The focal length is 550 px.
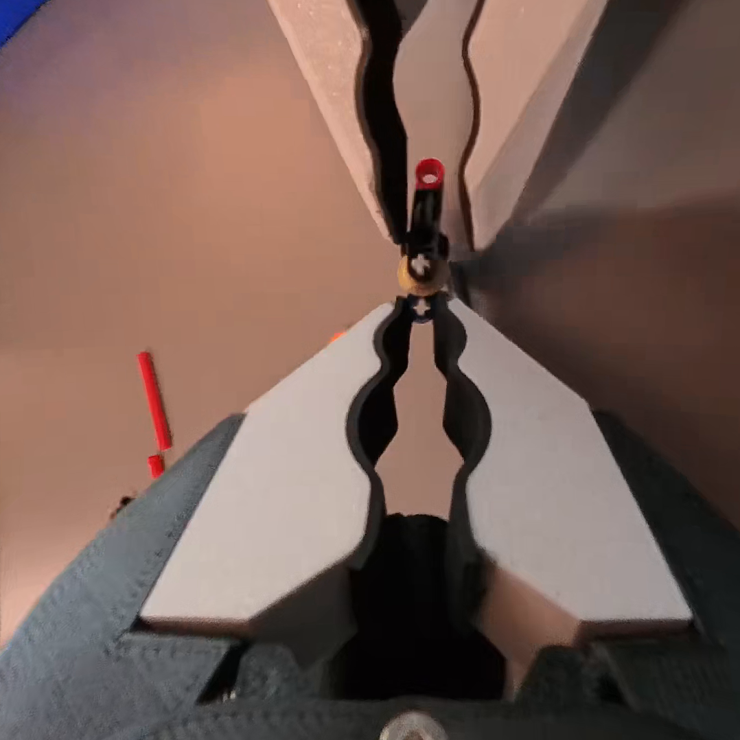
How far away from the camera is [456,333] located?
0.384 feet

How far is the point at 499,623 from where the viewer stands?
0.228 ft

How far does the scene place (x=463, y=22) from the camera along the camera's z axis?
0.164 metres

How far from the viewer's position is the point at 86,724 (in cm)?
5.8

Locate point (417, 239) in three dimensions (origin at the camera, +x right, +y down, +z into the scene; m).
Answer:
(0.013, -0.032, 0.135)

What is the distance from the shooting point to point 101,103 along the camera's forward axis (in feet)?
1.004

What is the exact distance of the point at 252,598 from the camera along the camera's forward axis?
0.068 m

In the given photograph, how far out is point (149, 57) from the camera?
27.6 centimetres

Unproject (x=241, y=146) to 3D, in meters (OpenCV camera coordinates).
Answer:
(-0.050, -0.091, 0.230)

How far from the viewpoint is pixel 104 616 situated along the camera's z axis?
6.7 centimetres

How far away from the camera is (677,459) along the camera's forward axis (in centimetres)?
12.5
